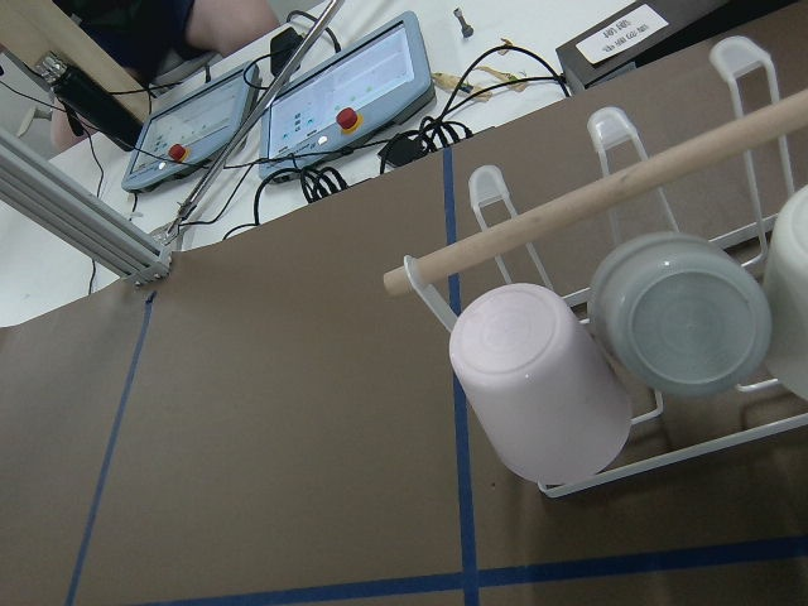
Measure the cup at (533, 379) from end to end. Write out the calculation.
Actual size: about 10.2 cm
Endpoints: (481, 297), (594, 474)
Size in the image = sqrt((594 - 481)^2 + (474 - 297)^2) = 210 px
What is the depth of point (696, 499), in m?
0.329
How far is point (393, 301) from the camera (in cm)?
52.0
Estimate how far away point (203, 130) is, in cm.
106.7
